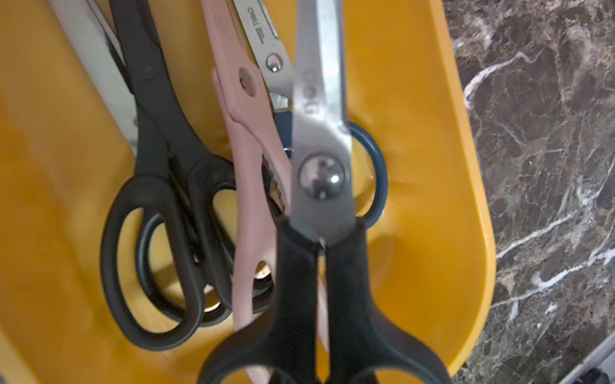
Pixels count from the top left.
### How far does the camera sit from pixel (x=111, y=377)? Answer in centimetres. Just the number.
14.0

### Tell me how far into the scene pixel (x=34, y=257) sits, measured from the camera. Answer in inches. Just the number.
5.0

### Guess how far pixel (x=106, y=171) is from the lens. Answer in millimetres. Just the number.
157

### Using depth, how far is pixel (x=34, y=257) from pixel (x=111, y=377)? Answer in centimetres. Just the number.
4.9

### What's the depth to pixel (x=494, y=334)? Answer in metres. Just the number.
0.264

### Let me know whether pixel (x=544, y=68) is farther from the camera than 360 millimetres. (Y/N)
N.

